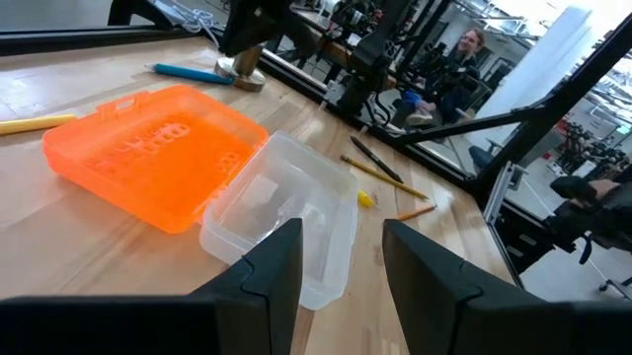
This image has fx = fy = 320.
The side-to-side move that centers the gripper on the yellow marker at pixel (16, 126) is 11 inches to the left.
Depth-wise, along the approach, the yellow marker at pixel (16, 126) lies in front of the fingers by 7 inches.
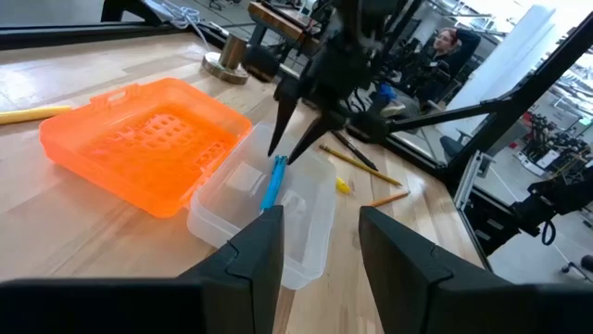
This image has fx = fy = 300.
The side-to-side move that centers the gripper on the yellow marker at pixel (15, 116) is 11 inches to the left.
Depth-wise, along the approach, the yellow marker at pixel (15, 116) lies in front of the fingers by 7 inches.
